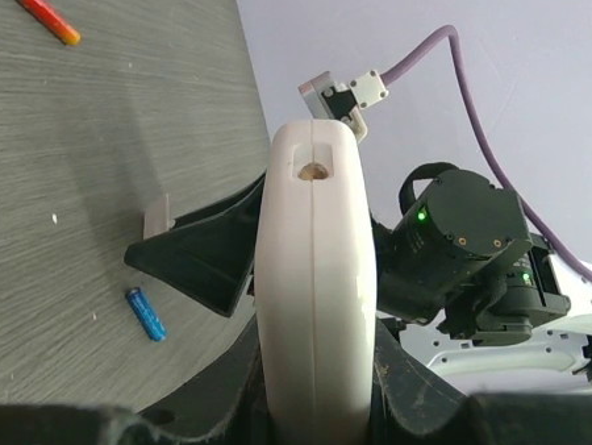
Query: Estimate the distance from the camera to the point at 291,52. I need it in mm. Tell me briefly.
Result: 791 millimetres.
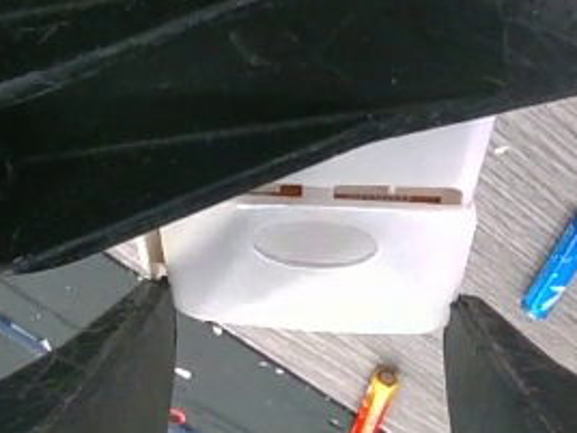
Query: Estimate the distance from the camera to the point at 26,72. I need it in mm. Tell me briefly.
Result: 83 millimetres.
